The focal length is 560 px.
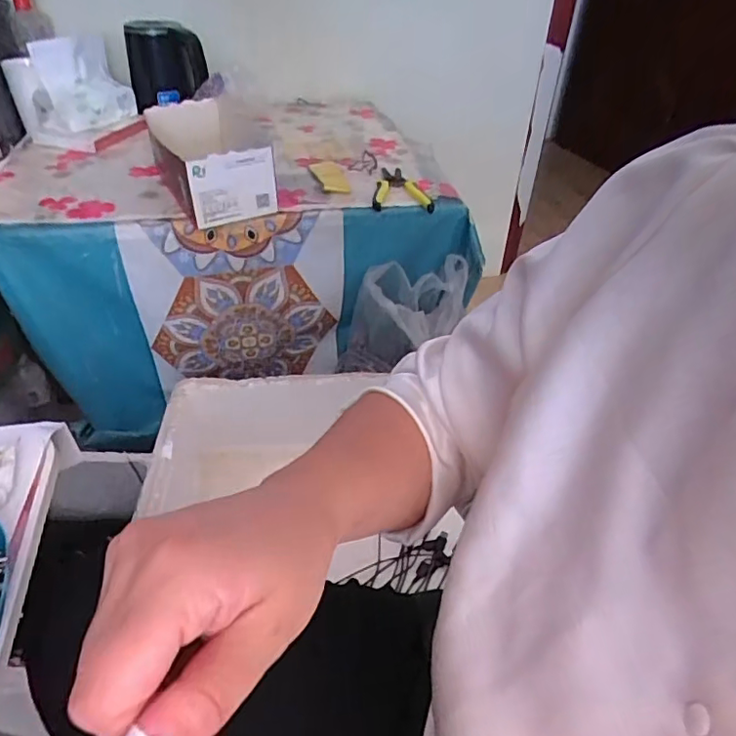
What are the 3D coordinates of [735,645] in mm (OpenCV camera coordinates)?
(130, 98, 198)

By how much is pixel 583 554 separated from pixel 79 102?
105.7cm

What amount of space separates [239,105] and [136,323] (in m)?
0.440

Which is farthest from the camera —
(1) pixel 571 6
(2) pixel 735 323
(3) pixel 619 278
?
(1) pixel 571 6

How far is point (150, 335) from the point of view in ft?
2.899

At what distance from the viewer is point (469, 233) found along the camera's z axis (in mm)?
906

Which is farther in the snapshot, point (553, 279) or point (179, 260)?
point (179, 260)

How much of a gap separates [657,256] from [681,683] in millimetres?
169

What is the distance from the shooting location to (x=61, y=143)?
0.949 m

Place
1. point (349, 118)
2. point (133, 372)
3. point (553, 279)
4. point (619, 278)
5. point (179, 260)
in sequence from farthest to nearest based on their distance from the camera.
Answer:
point (349, 118), point (133, 372), point (179, 260), point (553, 279), point (619, 278)

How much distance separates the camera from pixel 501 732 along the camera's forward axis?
24.4cm

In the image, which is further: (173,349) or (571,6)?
(571,6)

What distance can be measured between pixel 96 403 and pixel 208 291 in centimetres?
26.1

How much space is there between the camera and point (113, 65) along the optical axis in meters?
1.227

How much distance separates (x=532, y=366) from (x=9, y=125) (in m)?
1.042

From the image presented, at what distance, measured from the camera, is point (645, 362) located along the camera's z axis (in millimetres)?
239

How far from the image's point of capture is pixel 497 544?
0.286 meters

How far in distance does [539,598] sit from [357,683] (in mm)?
253

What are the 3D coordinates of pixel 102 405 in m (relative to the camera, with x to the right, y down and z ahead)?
(-0.428, 0.060, 0.900)

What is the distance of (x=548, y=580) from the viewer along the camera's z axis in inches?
10.20

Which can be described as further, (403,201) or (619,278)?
(403,201)

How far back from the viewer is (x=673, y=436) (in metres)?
0.227

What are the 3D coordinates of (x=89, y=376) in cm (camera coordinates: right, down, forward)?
(-43.4, 1.3, 87.0)
